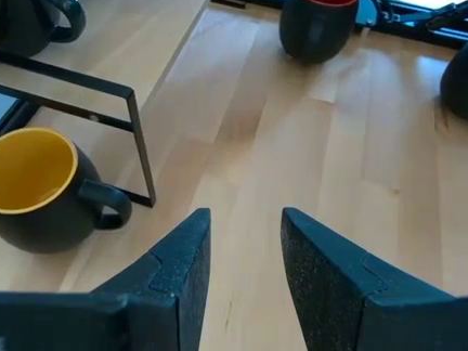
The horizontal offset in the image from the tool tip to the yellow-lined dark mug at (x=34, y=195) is 7.4 inches left.
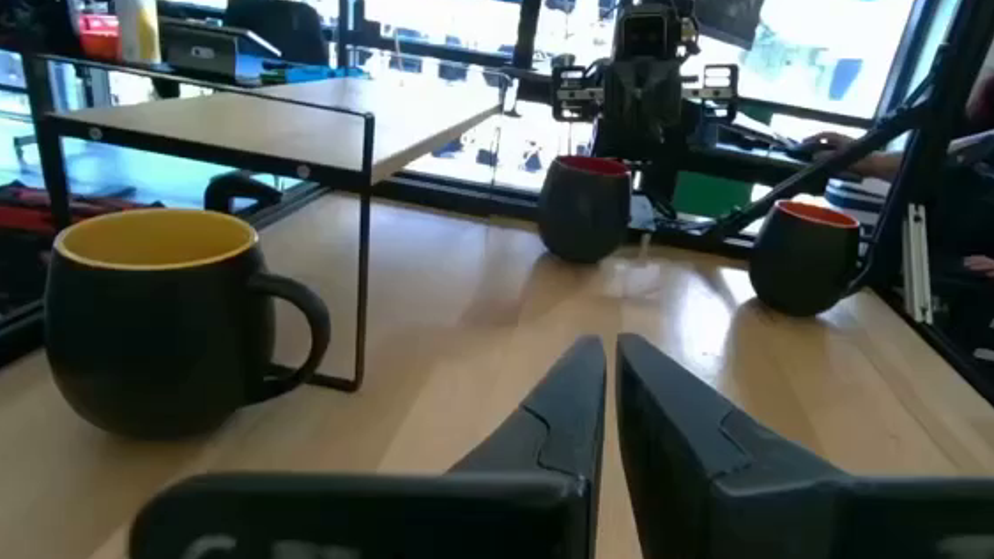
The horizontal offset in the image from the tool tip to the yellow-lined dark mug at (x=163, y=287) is 7.5 inches left.
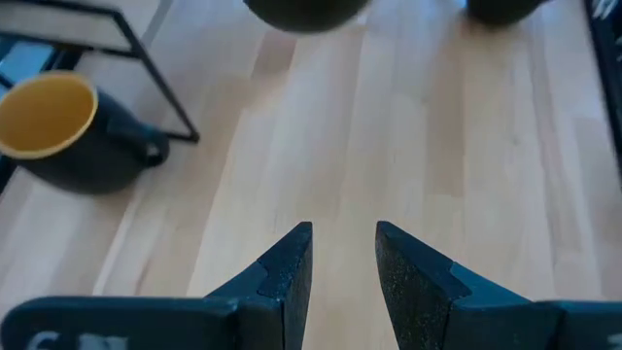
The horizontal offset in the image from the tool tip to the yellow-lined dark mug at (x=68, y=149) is 8.5 inches left.
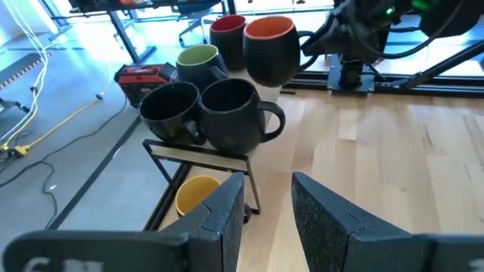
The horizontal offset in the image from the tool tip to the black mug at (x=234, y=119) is 1.0 inches left.
